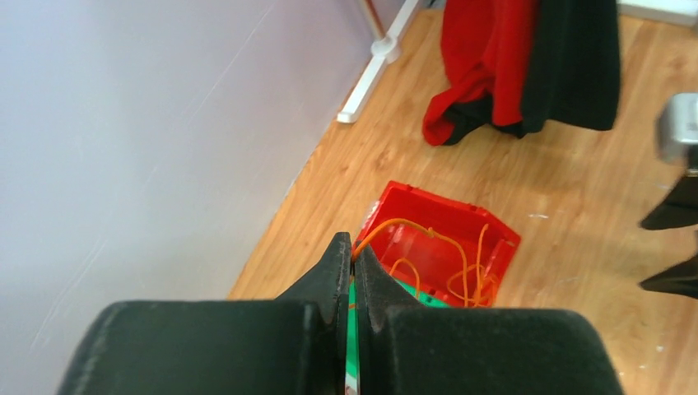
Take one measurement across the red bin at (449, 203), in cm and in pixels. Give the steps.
True span: about 18.3 cm
Edge pixels: (372, 209), (503, 275)
Apparent span = sqrt((503 - 372)^2 + (275 - 209)^2) = 147 px
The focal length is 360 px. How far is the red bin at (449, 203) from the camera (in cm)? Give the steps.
Depth = focal length * true span / apparent span = 360 * 18.3 / 147 = 44.8 cm
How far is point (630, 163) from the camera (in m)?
0.453
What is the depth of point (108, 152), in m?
0.416
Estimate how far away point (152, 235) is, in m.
0.487
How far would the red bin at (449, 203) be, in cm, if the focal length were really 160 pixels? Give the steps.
Depth = focal length * true span / apparent span = 160 * 18.3 / 147 = 19.9 cm
